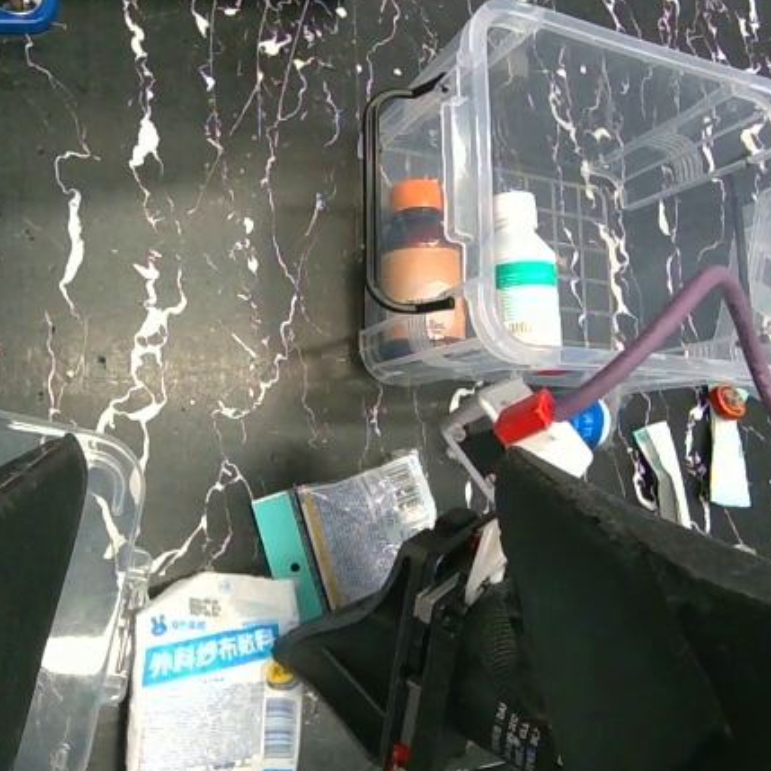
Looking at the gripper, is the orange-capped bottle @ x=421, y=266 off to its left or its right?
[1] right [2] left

1

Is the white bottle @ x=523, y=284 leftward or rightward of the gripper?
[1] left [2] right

2

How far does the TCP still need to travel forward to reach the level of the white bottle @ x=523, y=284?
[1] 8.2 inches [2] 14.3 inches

1

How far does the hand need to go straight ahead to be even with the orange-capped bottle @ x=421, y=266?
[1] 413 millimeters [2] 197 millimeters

2

